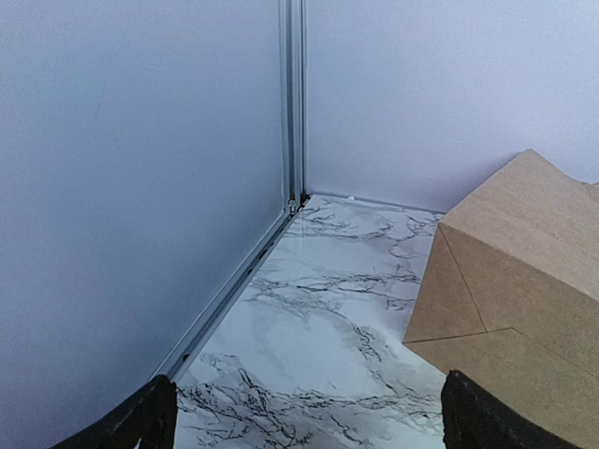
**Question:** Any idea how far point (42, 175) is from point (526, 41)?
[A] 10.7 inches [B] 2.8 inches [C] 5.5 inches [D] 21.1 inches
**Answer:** [D] 21.1 inches

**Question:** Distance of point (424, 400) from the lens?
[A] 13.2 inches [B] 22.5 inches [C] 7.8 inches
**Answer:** [C] 7.8 inches

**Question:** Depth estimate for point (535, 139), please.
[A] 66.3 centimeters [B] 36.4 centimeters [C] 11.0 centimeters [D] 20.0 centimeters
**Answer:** [B] 36.4 centimeters

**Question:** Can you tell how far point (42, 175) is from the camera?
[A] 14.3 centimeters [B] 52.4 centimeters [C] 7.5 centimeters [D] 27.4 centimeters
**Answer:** [A] 14.3 centimeters

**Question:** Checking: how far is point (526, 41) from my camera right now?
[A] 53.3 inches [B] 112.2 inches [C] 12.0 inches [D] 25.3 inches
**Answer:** [C] 12.0 inches

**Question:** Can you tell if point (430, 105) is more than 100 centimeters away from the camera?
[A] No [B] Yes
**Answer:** [A] No

